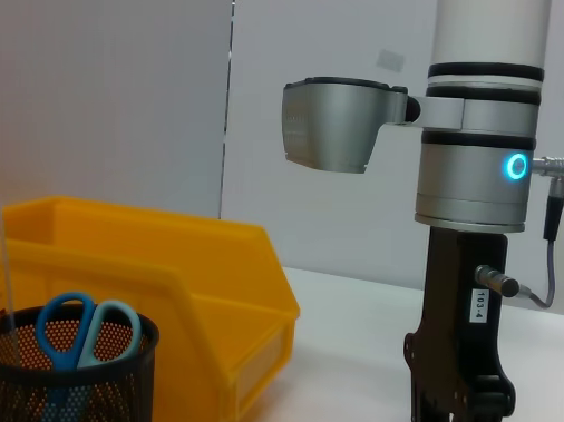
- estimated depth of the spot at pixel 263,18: 81.1cm
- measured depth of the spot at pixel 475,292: 32.6cm
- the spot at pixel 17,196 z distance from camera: 51.7cm
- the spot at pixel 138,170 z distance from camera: 67.4cm
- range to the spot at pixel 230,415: 39.6cm
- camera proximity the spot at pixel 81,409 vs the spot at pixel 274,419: The spot at pixel 81,409
